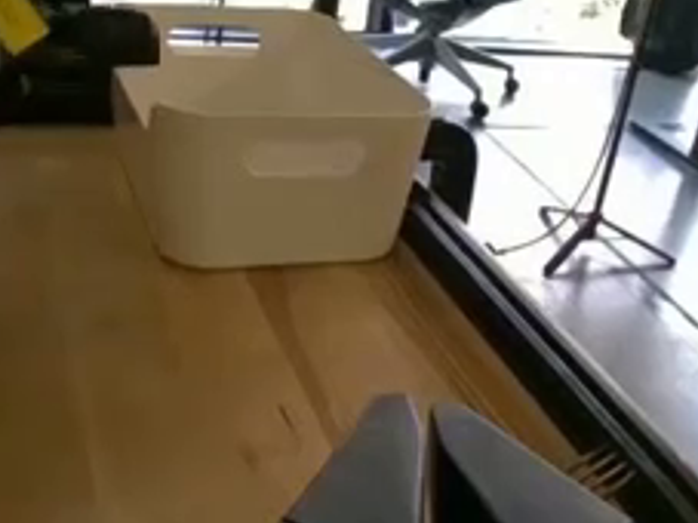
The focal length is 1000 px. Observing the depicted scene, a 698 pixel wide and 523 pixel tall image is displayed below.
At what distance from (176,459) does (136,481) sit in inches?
0.71

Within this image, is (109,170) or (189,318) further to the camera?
(109,170)

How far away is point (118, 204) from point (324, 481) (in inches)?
18.59

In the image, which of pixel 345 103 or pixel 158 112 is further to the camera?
pixel 345 103

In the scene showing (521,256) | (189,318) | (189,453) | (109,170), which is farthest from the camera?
(521,256)

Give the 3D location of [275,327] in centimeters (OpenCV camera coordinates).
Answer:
(-3.3, 2.9, 44.3)

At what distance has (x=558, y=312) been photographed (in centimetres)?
235.6

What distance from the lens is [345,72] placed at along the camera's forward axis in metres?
0.582

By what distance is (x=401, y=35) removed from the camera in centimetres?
361.6

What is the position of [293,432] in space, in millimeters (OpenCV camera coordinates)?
(-21, 65, 379)

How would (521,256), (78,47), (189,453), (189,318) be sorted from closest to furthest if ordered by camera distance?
(189,453) → (78,47) → (189,318) → (521,256)

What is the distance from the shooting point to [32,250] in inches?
18.82

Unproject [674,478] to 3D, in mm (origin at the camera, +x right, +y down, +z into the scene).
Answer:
(116, 77, 353)

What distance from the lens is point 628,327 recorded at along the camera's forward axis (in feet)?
7.683

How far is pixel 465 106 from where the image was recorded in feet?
11.684

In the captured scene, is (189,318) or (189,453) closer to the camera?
(189,453)

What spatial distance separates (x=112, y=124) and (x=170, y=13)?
0.081 metres

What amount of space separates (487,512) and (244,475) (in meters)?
0.285

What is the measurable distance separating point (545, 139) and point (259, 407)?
10.322ft

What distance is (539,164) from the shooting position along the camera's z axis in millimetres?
3202

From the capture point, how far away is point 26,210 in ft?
1.686

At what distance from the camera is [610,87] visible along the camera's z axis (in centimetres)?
401.2

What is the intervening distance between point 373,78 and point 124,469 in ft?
0.924
